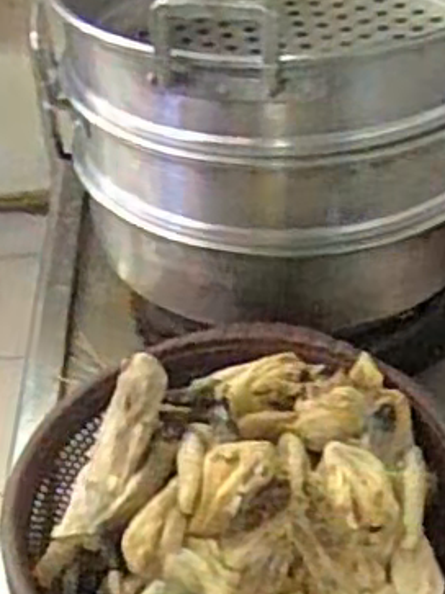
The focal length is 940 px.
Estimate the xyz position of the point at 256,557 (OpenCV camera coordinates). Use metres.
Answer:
(0.019, 0.148, 0.531)

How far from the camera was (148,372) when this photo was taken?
611mm

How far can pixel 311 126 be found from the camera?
2.388 feet

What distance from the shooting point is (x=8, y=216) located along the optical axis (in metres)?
2.710

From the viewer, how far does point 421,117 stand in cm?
74.3

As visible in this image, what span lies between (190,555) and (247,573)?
0.112 feet

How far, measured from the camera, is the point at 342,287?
836 millimetres

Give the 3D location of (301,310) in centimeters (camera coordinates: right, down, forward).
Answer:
(7.3, 1.2, 86.3)

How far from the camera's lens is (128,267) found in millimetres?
909

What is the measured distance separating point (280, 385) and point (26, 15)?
2.194 metres

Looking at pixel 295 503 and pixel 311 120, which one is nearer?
pixel 295 503

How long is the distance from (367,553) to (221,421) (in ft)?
0.410

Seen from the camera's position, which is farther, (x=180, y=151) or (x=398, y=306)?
(x=398, y=306)

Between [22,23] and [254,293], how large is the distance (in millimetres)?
1996

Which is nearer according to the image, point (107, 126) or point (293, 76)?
point (293, 76)

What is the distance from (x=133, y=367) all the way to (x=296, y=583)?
0.179 m

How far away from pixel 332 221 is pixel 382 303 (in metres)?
0.122

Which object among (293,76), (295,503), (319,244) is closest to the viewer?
(295,503)

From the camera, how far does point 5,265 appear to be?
2.733 m

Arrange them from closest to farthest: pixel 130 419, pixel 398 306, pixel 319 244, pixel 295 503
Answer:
pixel 295 503
pixel 130 419
pixel 319 244
pixel 398 306

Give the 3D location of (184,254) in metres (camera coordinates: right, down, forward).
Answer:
(-0.034, -0.037, 0.819)

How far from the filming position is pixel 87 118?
0.822 metres

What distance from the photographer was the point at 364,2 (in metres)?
1.016
